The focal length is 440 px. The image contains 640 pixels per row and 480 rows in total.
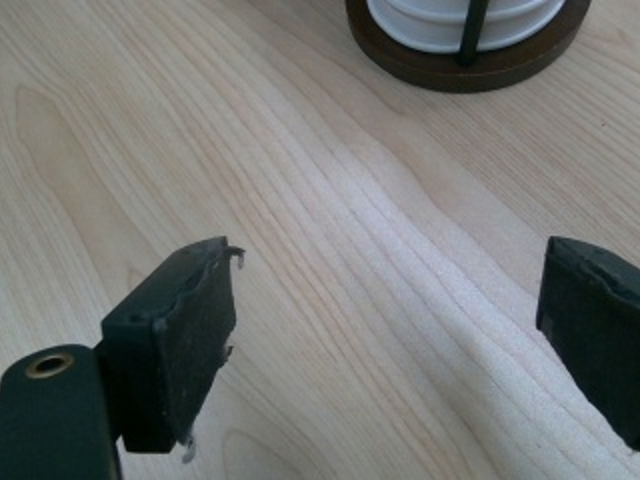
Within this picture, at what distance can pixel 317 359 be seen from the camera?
6.03 inches

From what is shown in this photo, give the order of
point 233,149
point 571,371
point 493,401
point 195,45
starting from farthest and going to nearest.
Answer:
1. point 195,45
2. point 233,149
3. point 493,401
4. point 571,371

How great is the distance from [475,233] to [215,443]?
0.386ft

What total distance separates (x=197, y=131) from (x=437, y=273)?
0.403 ft

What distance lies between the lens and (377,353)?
0.150 meters

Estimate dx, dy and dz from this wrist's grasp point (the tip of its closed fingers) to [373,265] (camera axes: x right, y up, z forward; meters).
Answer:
(0.003, -0.003, 0.050)

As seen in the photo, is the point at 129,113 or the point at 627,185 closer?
the point at 627,185

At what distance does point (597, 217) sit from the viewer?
15.2 centimetres

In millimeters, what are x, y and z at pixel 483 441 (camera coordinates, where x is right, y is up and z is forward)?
(52, -64, 134)

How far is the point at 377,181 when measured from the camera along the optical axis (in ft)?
0.570

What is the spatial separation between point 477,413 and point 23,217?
0.664 feet

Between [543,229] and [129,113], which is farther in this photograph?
[129,113]

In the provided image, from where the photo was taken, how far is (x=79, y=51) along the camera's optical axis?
23.2cm

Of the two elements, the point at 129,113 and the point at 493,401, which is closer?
the point at 493,401

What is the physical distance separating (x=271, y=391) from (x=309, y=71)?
0.456 ft

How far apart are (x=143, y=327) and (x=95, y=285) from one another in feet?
0.432

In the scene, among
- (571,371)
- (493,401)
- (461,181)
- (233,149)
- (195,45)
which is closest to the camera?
(571,371)

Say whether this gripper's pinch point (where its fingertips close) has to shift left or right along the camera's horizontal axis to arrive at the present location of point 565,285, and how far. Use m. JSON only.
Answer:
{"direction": "right", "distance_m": 0.032}

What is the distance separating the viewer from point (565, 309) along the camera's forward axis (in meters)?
0.084

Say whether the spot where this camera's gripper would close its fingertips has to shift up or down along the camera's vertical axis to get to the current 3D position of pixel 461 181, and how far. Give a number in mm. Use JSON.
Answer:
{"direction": "up", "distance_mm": 30}

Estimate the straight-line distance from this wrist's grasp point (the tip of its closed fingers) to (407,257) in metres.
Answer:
0.051

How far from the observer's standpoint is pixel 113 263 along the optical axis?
0.599ft

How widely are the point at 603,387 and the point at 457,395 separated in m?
0.071

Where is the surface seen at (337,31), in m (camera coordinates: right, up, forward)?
(0.008, 0.099, 0.206)

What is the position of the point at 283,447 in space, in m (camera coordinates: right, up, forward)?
(-0.012, -0.069, 0.145)

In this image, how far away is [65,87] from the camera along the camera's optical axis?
22.4cm

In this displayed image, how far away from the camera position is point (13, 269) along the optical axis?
191 millimetres
